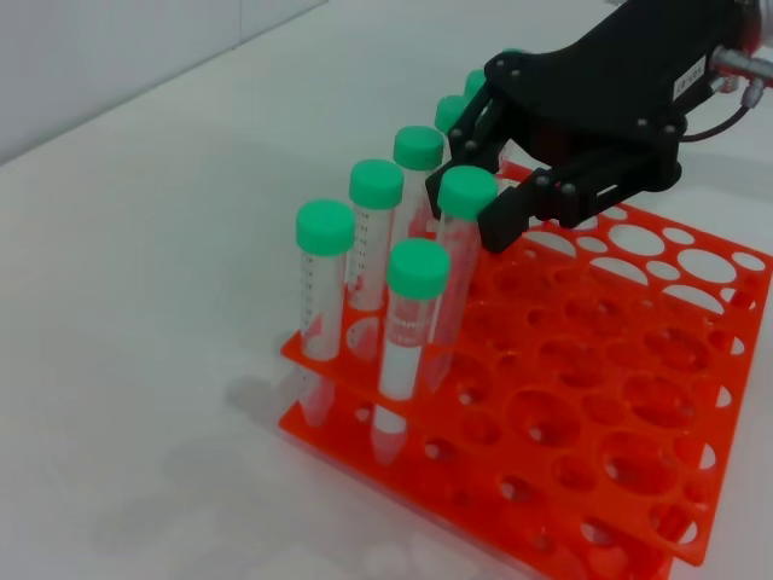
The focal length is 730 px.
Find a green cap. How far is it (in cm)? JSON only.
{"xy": [419, 262], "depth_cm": 24.0}
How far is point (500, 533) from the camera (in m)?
0.29
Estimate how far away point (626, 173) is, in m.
0.26
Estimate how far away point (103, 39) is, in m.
0.48
